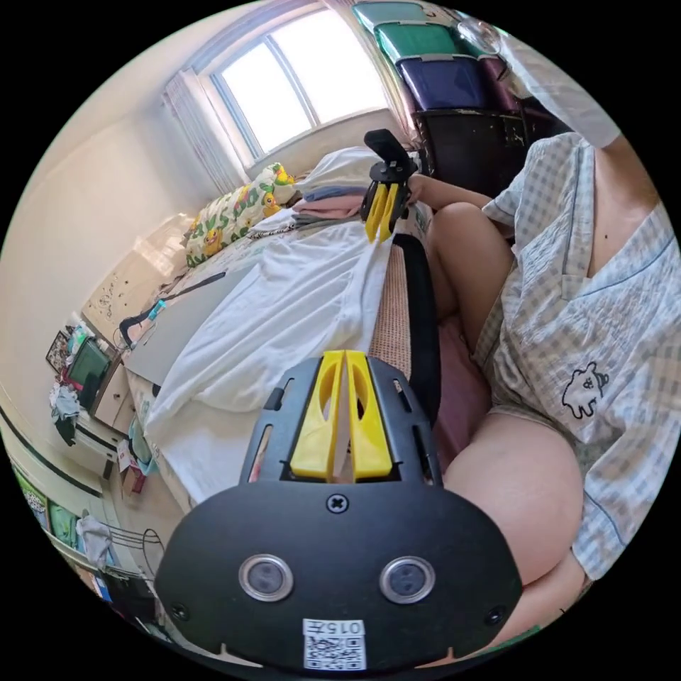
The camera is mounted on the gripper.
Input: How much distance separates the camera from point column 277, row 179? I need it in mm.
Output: 1227 mm
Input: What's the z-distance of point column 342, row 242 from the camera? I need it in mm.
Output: 428 mm
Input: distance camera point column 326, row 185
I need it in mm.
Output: 567 mm
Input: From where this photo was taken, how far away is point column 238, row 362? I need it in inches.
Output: 10.5 in
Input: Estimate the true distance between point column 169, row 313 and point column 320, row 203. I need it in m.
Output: 1.000 m
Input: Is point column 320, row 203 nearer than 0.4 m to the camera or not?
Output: nope
